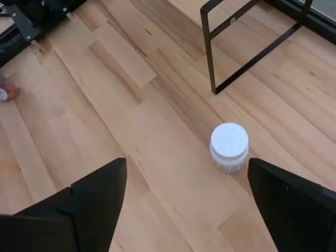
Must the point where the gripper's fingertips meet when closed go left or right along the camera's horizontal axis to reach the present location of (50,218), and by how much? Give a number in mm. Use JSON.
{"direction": "left", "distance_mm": 37}

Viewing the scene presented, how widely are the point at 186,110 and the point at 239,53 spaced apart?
144 mm

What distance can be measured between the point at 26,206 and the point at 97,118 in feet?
0.67

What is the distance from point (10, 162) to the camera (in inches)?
17.67

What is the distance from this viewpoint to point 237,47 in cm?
42.0

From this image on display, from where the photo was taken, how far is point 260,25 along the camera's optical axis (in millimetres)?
424

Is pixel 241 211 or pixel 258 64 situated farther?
pixel 258 64

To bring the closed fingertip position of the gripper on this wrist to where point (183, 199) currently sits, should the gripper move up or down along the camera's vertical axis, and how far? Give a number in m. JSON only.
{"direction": "down", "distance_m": 0.093}

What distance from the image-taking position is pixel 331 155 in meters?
0.32

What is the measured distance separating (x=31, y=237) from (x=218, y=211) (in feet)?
1.06

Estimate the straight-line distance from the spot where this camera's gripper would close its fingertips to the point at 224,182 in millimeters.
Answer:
255

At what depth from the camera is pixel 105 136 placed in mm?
418

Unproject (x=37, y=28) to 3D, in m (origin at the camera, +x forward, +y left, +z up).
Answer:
(0.536, 0.307, 0.231)

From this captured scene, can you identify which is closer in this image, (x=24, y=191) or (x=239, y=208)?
(x=239, y=208)

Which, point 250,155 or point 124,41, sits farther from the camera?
point 124,41

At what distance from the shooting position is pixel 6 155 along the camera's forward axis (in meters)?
0.46

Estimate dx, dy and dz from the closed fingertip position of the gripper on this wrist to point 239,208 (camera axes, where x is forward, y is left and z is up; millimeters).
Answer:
(217, -93, -99)

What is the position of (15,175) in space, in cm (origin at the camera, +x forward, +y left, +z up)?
(43.5, 29.3, -9.5)

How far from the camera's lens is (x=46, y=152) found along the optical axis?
43.7 centimetres

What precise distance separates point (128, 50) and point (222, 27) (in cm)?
26.0

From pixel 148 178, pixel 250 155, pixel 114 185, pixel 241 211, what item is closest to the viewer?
pixel 114 185

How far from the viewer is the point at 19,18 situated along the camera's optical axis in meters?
0.56

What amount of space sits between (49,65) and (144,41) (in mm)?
228

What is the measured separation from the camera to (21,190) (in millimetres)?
420

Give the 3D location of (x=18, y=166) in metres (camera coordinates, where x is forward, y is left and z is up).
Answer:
(0.440, 0.291, -0.080)

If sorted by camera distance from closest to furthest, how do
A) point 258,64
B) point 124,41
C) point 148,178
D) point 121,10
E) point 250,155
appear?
1. point 250,155
2. point 148,178
3. point 258,64
4. point 124,41
5. point 121,10

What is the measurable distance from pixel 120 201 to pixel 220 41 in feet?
1.33
